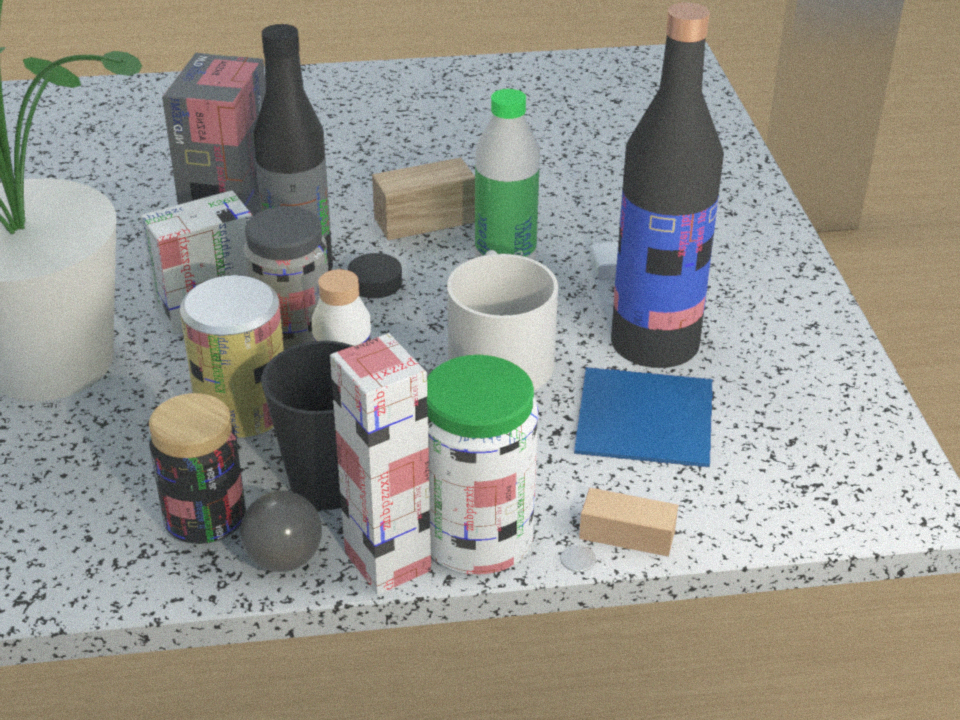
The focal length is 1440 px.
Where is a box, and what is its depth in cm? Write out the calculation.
Location: (628, 521)
Endpoints: (581, 512), (674, 530)
Span in the image = sqrt((674 - 581)^2 + (530 - 512)^2) = 95 px
Physical span: about 6.7 cm
Depth = focal length * physical span / span in the image = 1440 * 6.7 / 95 = 101.6 cm
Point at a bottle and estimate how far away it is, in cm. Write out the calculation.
Location: (668, 207)
Endpoints: (623, 179), (718, 190)
Span in the image = sqrt((718 - 623)^2 + (190 - 179)^2) = 96 px
Physical span: about 7.3 cm
Depth = focal length * physical span / span in the image = 1440 * 7.3 / 96 = 109.5 cm
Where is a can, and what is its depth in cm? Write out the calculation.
Location: (233, 346)
Endpoints: (225, 276), (245, 438)
Span in the image = sqrt((245 - 225)^2 + (438 - 276)^2) = 163 px
Physical span: about 12.6 cm
Depth = focal length * physical span / span in the image = 1440 * 12.6 / 163 = 111.3 cm
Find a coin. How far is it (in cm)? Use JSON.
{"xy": [578, 558], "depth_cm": 102.6}
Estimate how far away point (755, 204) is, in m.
1.404
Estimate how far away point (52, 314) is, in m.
1.101
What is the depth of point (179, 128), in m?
1.237
